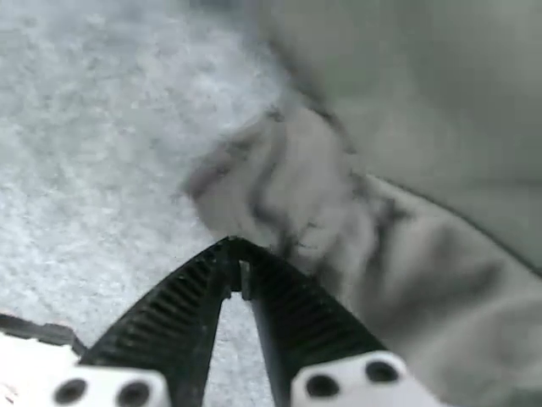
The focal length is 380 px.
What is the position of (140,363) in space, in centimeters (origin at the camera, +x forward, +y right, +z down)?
(8.3, -2.7, 3.5)

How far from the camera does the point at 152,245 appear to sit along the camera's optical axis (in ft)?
0.44

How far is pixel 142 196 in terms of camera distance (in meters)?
0.12

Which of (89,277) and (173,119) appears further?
(89,277)

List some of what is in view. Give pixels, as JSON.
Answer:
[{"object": "shirt", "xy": [288, 187]}]

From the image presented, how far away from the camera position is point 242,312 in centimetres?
14.7

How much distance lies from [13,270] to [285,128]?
12.0 cm

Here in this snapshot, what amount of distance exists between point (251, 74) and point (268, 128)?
1.6cm

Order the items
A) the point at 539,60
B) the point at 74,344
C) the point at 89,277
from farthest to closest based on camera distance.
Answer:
the point at 74,344, the point at 89,277, the point at 539,60

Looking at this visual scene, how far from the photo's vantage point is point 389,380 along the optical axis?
0.253ft

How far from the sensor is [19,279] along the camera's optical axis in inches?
5.99

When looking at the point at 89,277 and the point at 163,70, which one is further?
the point at 89,277

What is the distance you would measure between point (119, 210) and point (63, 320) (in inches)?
2.77

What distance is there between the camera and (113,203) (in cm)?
12.6

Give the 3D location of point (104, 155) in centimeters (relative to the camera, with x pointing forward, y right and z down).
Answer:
(11.6, -4.9, -1.3)

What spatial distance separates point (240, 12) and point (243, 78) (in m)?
0.01

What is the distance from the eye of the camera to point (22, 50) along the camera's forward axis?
4.00 inches

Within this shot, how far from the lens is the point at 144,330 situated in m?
0.09
